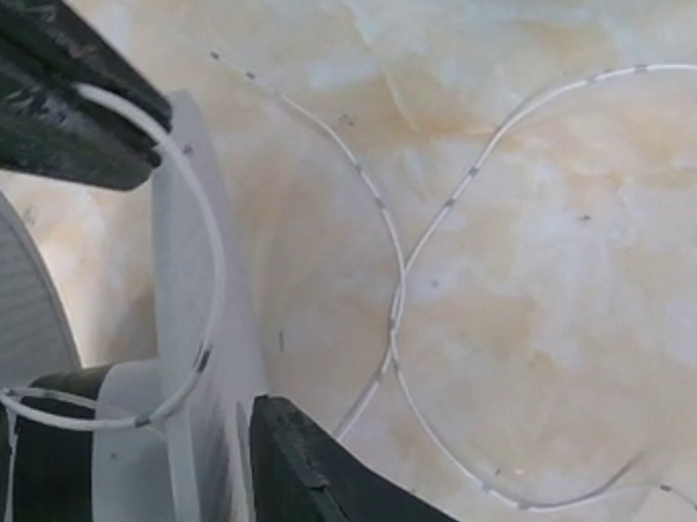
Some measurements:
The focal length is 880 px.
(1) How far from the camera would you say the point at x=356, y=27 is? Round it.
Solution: 0.33 metres
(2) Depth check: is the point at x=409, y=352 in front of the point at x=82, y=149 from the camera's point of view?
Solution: no
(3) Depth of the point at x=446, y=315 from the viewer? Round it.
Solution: 0.32 metres
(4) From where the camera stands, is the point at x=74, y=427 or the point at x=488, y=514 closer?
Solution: the point at x=74, y=427
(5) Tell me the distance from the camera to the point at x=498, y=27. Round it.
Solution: 0.33 metres
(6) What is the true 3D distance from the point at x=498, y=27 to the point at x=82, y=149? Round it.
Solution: 0.25 metres
